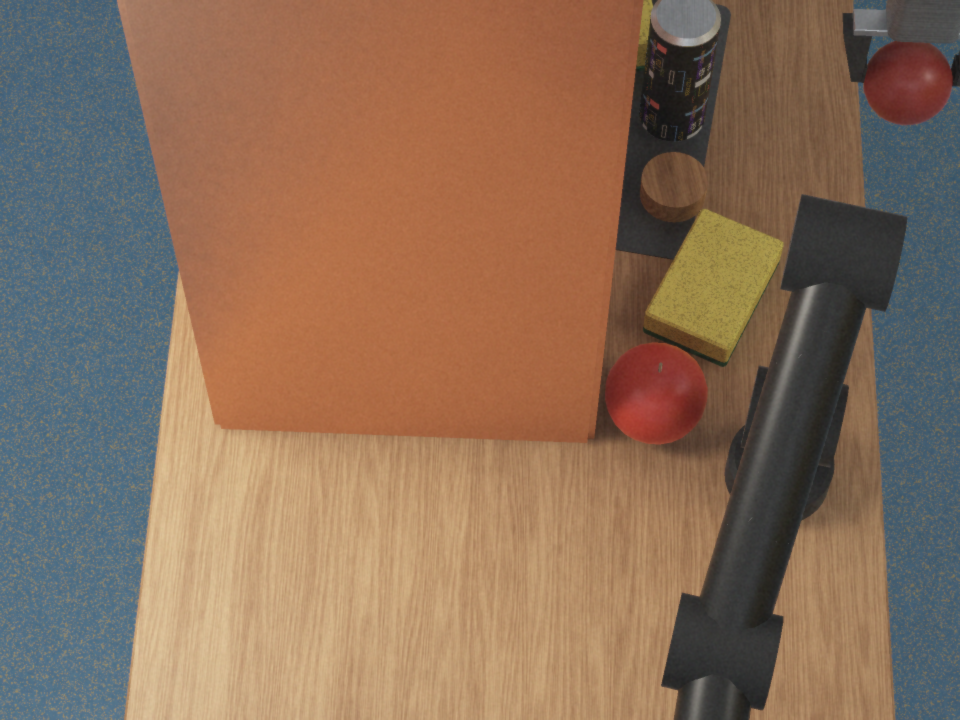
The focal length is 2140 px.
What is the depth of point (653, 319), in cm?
161.3
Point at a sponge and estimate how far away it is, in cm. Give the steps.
Position in the image: (712, 287)
Edges: (680, 348), (744, 225)
Size in pixels = √((744 - 680)² + (348 - 225)²) = 139 px
Real size ≈ 11.0 cm
Depth = focal length × real size / size in pixels = 2140 × 11.0 / 139 = 169.4 cm
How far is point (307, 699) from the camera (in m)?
1.50
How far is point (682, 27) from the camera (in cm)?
160.8
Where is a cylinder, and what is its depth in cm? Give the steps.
Position in the image: (673, 187)
Edges: (674, 152), (674, 221)
Size in pixels = 221 - 152 = 69 px
Real size ≈ 5.6 cm
Depth = focal length × real size / size in pixels = 2140 × 5.6 / 69 = 173.7 cm
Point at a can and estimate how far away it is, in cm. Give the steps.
Position in the image: (678, 68)
Edges: (645, 65), (711, 73)
Size in pixels = √((711 - 645)² + (73 - 65)²) = 66 px
Real size ≈ 5.1 cm
Depth = focal length × real size / size in pixels = 2140 × 5.1 / 66 = 165.4 cm
